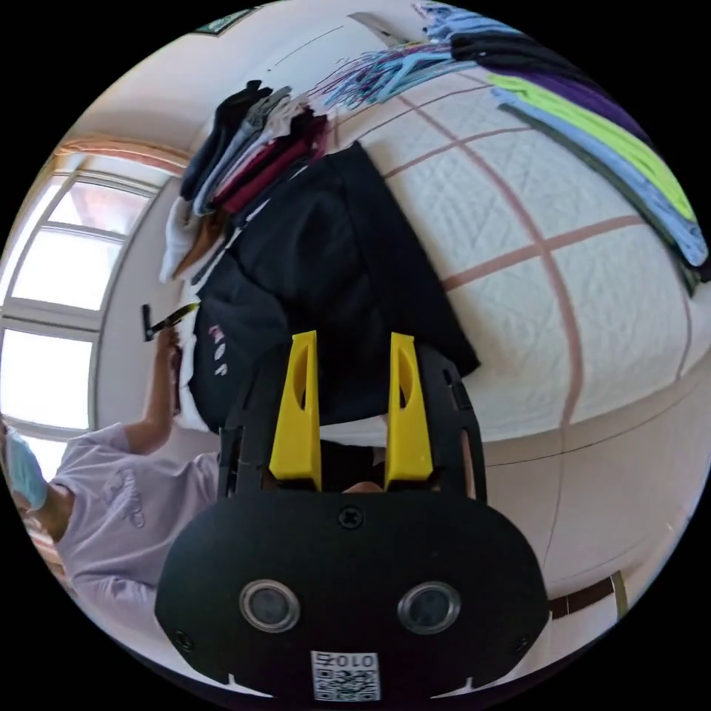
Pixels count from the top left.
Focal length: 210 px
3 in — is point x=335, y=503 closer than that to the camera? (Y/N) Y
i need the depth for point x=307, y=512 2 in
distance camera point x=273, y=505 2 in
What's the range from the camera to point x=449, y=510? 2 in
